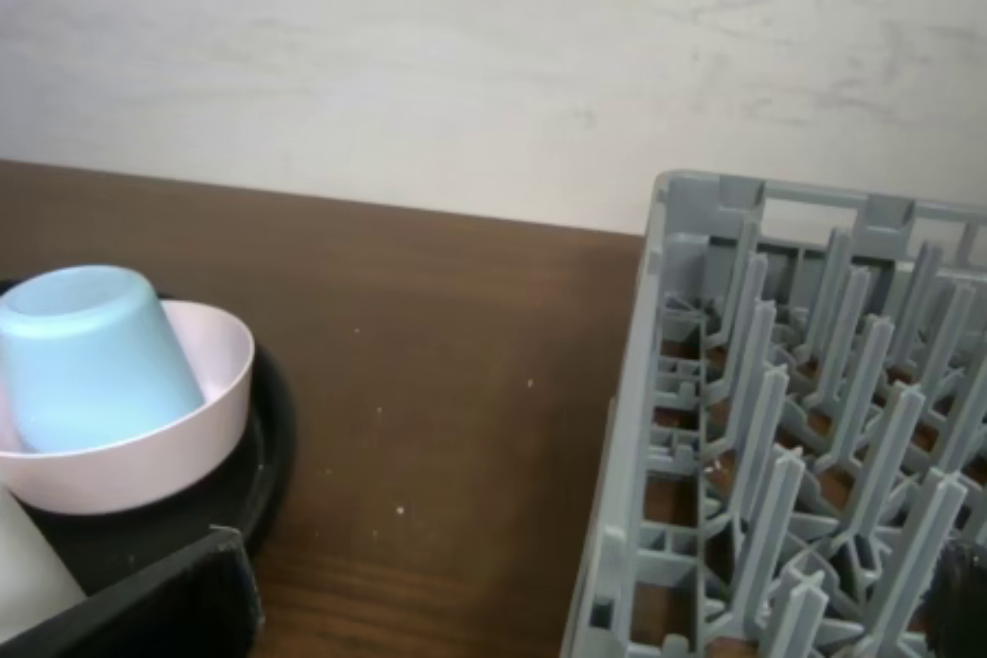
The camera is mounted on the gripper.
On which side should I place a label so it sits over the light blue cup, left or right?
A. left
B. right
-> A
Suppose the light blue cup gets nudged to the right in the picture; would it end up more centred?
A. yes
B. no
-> A
